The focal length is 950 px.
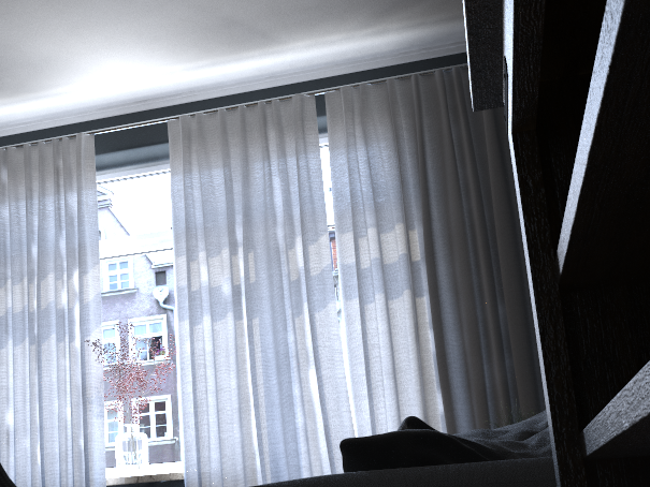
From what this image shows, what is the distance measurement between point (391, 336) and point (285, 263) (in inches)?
26.9

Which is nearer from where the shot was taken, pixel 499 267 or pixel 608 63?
pixel 608 63

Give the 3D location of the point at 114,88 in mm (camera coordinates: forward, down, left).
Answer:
(5386, -879, 1192)

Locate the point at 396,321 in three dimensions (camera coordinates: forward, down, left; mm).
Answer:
(4752, 387, -355)

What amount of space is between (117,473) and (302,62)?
247cm

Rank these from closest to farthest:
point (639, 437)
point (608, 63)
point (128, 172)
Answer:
point (608, 63), point (639, 437), point (128, 172)

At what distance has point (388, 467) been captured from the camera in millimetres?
1620

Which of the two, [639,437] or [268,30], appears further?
[268,30]

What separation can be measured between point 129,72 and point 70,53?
0.38 meters

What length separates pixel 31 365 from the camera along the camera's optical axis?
5038 millimetres

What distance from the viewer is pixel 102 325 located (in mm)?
5491

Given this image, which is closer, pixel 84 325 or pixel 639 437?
pixel 639 437

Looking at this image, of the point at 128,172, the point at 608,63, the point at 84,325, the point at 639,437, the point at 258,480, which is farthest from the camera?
the point at 128,172

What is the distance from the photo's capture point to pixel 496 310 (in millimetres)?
4670

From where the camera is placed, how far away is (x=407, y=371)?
469 centimetres

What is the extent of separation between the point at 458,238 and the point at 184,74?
5.84ft

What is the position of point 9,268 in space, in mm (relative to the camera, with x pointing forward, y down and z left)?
(5274, 139, 1787)

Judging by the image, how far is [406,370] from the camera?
4688 millimetres

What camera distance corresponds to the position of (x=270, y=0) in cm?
469

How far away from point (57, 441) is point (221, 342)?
105 cm

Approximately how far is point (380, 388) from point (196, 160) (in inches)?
64.2

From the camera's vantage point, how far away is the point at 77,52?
4.95 meters

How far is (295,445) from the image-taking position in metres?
4.65
